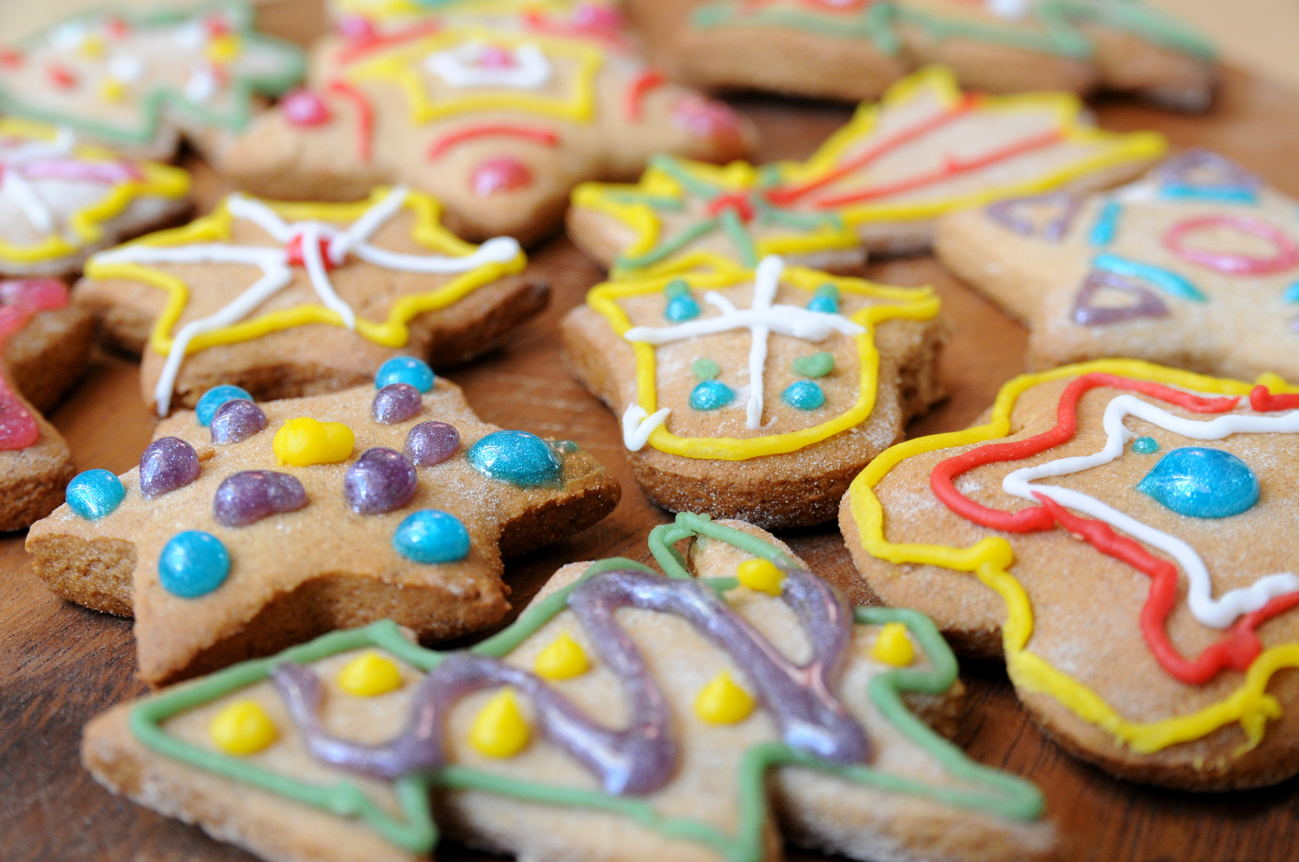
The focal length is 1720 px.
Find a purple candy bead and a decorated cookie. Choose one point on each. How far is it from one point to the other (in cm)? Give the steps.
Purple candy bead: pixel (256, 497), depth ~ 20.3 cm
Decorated cookie: pixel (859, 182), depth ~ 30.0 cm
Gap across the image ~ 9.8 cm
Depth gap = 30.0 - 20.3 = 9.7 cm
Straight-line distance = sqrt(gap across the image**2 + depth gap**2) = sqrt(9.8**2 + 9.7**2) = 13.8 cm
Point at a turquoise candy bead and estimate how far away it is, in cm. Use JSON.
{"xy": [1202, 483], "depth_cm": 20.6}
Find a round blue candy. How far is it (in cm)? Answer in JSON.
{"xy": [516, 459], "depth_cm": 21.5}
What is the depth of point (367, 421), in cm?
22.2
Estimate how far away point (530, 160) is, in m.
0.292
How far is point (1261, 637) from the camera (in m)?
0.193
